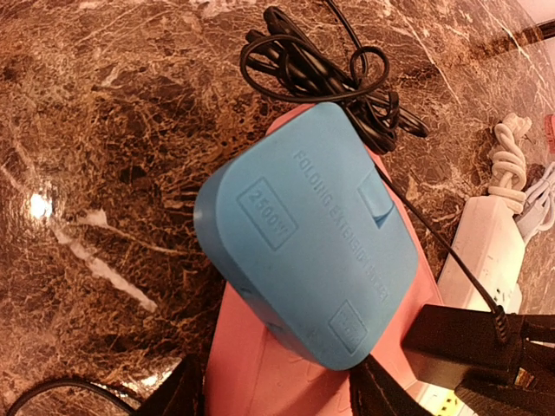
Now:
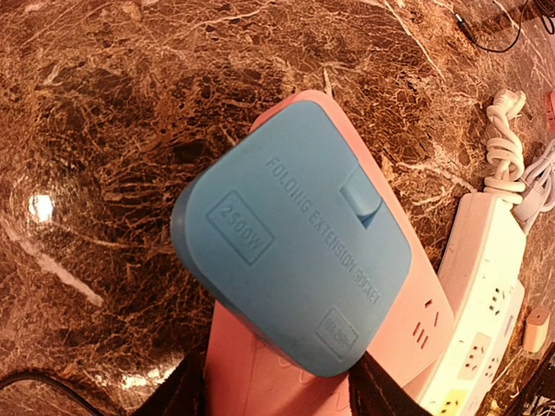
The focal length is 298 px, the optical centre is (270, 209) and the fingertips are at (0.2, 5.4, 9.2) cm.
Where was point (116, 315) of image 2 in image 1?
[169, 320]
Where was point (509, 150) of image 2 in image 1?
[513, 162]
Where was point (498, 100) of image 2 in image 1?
[505, 121]
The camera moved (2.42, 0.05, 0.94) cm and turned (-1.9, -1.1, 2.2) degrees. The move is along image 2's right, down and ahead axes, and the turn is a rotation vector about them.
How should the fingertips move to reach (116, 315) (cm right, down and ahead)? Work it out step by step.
Same point in image 1: (169, 320)
Lens distortion: too large to triangulate
Estimated depth: about 10.2 cm
Right of the camera: about -6.1 cm
Down from the camera: about 4.2 cm
Offset = (right, down, depth) - fingertips = (-6.1, 4.2, 10.2) - (0.2, 5.4, 9.2) = (-6.3, -1.2, 1.0) cm
Between the fingers? no
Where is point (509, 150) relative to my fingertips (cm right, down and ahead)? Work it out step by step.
Same point in image 1: (513, 162)
Lens distortion: too large to triangulate
Estimated depth: about 17.1 cm
Right of the camera: about 18.1 cm
Down from the camera: about -4.4 cm
Offset = (right, down, depth) - fingertips = (18.1, -4.4, 17.1) - (0.2, 5.4, 9.2) = (17.9, -9.8, 7.9) cm
Between the fingers? no
